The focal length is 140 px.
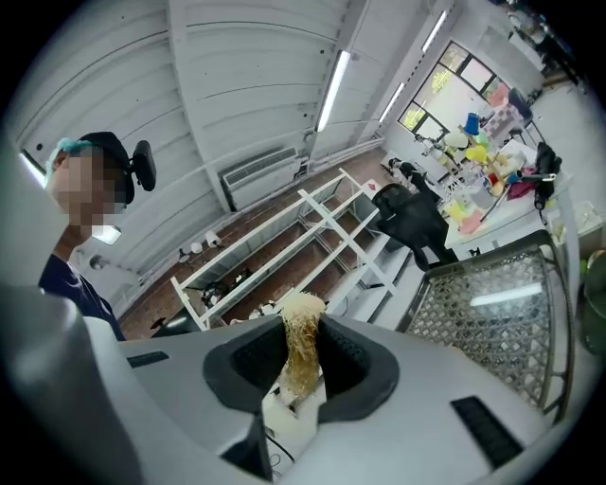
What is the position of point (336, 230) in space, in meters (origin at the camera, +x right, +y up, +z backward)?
(0.357, 0.111, -1.659)

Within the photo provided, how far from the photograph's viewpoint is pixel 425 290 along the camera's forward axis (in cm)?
56.6

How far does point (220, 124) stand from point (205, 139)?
0.769 ft

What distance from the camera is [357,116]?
7.161 ft

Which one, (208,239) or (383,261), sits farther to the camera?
(383,261)

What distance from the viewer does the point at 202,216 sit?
1.814 metres

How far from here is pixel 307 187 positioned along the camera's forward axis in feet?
7.858

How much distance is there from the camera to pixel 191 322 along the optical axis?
4.331 feet

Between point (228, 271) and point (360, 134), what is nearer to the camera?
point (228, 271)

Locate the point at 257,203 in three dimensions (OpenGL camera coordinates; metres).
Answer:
(-0.727, 0.545, -2.010)

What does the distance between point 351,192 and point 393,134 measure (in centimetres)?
269.7

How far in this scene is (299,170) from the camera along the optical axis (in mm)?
2225

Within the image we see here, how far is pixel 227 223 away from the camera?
1895 mm

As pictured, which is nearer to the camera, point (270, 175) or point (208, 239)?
point (208, 239)

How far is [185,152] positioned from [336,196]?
2.235 m

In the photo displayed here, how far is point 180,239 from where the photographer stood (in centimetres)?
176.0

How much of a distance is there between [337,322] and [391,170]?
383.1cm

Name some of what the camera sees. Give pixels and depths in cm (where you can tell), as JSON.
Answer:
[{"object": "white rack", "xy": [285, 247]}, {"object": "chair", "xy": [412, 223], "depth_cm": 75.7}, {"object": "basket", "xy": [483, 314]}, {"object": "scrubber", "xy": [303, 346], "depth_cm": 9.0}]
